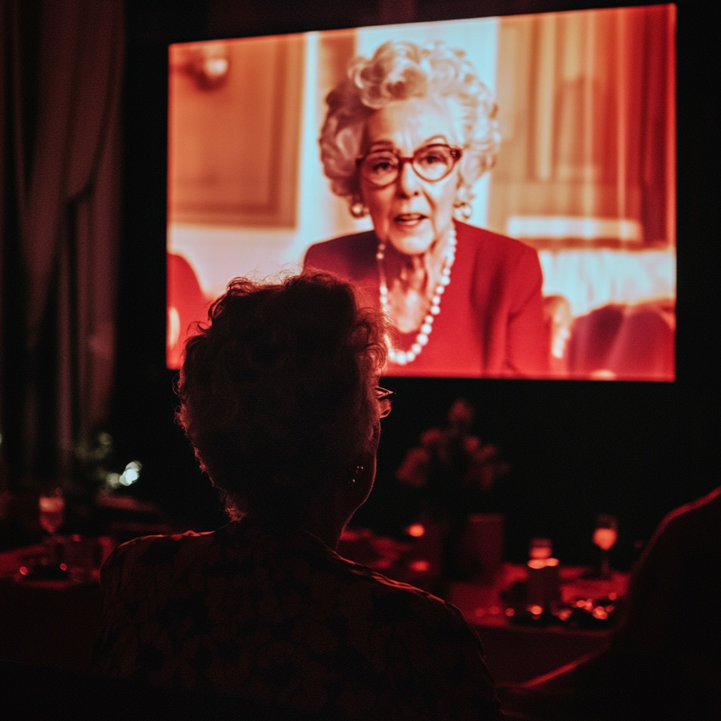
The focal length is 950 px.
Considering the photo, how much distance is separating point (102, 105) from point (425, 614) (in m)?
4.61

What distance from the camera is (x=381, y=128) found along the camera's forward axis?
15.1 feet

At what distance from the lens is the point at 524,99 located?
14.6ft

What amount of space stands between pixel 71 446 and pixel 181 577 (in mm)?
4380

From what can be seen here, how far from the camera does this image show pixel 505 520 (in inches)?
183

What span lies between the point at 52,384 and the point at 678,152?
11.7 ft

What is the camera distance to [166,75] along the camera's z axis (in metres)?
5.14

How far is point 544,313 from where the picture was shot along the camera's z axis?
447 centimetres

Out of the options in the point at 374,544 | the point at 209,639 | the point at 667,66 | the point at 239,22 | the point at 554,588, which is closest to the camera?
the point at 209,639

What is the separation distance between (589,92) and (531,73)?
0.29m

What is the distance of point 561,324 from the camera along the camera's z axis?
4.44 metres

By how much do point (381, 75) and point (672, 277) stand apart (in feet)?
5.53

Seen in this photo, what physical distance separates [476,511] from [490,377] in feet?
2.37

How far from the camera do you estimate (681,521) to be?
1.82 m

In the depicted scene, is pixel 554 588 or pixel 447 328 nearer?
pixel 554 588

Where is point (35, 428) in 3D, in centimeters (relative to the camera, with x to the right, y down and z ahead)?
(-183, 38, 533)

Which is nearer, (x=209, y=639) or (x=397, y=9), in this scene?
(x=209, y=639)

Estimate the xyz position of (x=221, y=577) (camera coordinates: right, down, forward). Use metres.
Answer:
(-0.16, 0.25, 1.09)

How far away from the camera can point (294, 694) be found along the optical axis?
1014 mm

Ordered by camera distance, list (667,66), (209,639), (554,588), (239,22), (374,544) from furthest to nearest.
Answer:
(239,22) > (667,66) > (374,544) > (554,588) > (209,639)

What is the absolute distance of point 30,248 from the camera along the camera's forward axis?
5.19 metres

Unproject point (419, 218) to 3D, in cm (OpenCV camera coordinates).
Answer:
(29, -69, 461)
